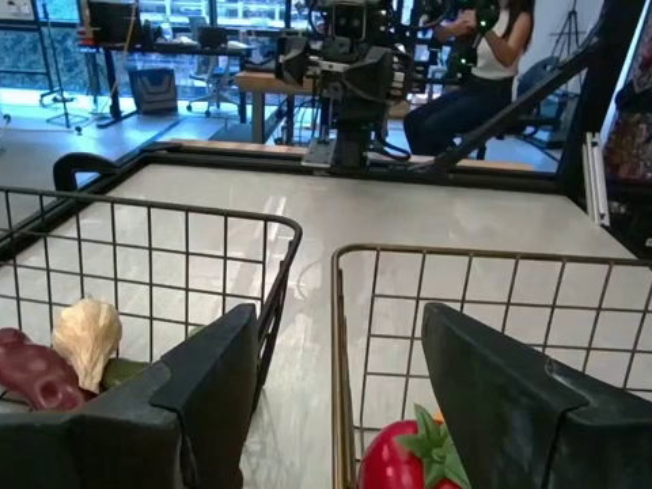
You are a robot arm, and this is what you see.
- How far does the camera sit from the surface at (465, 337)?
- approximately 85 millimetres
- Looking at this photo, what's the depth of the surface at (114, 107)?
- approximately 4199 millimetres
- Which is nearer to the camera, would you say: the surface at (147, 333) or the surface at (485, 87)?
- the surface at (147, 333)
- Estimate the camera's range to the surface at (27, 148).
- approximately 3441 millimetres
- The surface at (159, 352) vs the surface at (391, 277), which is nearer the lens?
- the surface at (159, 352)
- Could you tell me how far apart the surface at (147, 333) and the surface at (159, 352) really are?
- approximately 29 millimetres
- how far is it the surface at (391, 277) to the surface at (485, 87)
- approximately 2293 millimetres
